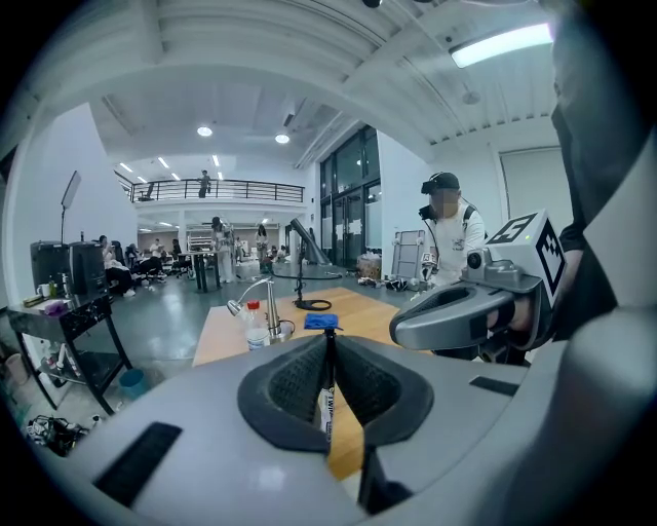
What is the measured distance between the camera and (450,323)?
0.10 meters

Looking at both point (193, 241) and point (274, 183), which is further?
point (274, 183)

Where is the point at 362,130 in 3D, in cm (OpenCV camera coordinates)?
(100.5, -390.9, 376.7)

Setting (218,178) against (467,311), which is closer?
(467,311)

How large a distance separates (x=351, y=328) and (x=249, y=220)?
5.75 meters

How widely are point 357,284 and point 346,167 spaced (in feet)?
12.42

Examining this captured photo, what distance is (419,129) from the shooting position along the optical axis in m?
1.77

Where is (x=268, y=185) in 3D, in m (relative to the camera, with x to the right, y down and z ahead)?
(-2.294, -2.882, 5.289)

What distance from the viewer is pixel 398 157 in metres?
2.75

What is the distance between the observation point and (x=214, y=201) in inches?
169.34

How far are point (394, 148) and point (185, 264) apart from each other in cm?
577.5

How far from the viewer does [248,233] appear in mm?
5222

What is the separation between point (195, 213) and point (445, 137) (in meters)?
6.80

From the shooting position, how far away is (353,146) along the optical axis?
420.6cm

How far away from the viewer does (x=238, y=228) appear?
199.67 inches

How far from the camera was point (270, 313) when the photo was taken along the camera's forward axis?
0.59 meters

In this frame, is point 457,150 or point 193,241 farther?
point 193,241

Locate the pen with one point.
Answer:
(326, 382)
